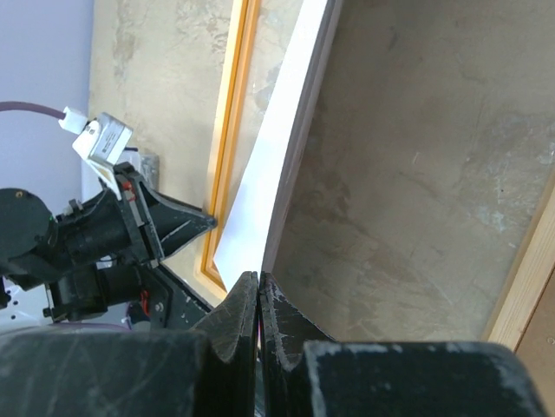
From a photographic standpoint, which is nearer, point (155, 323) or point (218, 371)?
point (218, 371)

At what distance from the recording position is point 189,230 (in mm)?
421

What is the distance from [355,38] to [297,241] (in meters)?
0.190

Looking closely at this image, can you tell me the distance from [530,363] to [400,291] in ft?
0.310

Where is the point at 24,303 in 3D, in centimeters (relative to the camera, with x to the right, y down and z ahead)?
(-33.3, 12.5, 47.7)

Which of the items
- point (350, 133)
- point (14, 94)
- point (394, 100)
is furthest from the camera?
point (14, 94)

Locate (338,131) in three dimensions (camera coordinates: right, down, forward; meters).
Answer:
(0.054, -0.068, 0.336)

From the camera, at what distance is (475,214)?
0.865ft

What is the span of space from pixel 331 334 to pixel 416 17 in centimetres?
27.4

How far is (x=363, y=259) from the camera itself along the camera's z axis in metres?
0.327

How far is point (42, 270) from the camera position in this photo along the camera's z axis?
31.8cm

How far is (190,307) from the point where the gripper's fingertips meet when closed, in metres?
0.409

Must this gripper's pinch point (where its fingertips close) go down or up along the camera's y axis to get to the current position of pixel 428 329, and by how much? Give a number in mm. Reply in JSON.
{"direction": "down", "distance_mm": 65}

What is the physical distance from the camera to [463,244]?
10.64 inches

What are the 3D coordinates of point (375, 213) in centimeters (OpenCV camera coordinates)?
(8.1, 0.4, 31.7)

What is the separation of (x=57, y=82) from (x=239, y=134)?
487 mm

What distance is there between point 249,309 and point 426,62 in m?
0.252

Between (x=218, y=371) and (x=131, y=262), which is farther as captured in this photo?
(x=131, y=262)

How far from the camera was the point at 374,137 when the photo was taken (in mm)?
313

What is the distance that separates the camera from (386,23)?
0.298 meters

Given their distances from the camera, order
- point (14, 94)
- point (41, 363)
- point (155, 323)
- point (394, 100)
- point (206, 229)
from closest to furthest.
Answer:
1. point (41, 363)
2. point (394, 100)
3. point (206, 229)
4. point (155, 323)
5. point (14, 94)

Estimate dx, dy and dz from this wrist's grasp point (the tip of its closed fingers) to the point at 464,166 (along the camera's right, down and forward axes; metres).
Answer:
(0.138, -0.057, 0.119)

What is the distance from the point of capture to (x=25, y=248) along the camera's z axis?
272mm

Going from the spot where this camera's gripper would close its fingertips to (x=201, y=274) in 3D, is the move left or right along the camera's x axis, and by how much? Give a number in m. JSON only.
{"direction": "left", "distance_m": 0.090}

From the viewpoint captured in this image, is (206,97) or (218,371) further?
(206,97)

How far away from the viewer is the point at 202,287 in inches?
19.37

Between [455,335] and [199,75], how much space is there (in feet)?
1.303
